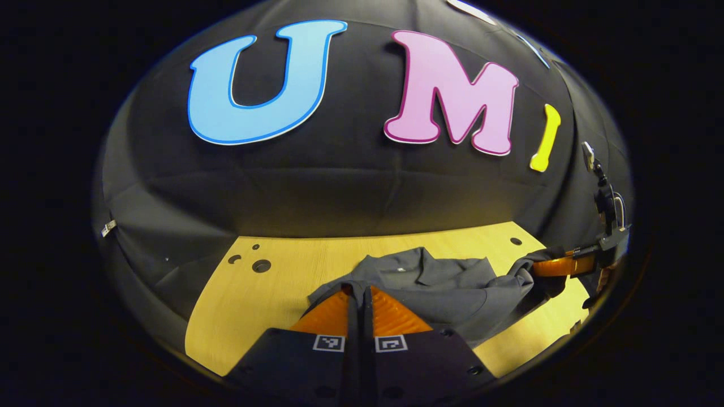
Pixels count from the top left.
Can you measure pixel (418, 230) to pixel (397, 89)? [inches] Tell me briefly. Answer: Around 17 in, point to point.
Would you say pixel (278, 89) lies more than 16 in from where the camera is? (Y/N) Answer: N
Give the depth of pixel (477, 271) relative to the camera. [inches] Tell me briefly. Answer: Pixel (477, 271) sits about 14 in away.
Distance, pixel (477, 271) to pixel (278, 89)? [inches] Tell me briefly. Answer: ~24 in
